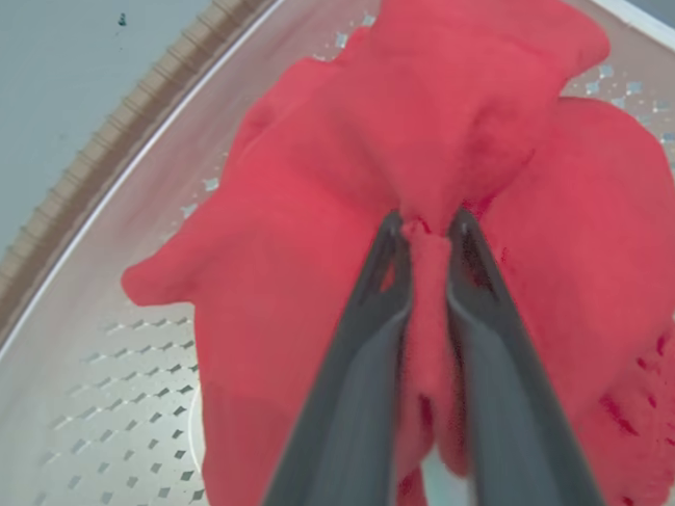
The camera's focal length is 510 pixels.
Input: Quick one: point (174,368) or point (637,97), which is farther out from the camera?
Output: Point (174,368).
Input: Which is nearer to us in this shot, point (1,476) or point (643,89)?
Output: Point (643,89).
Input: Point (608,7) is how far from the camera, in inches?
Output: 5.9 inches.
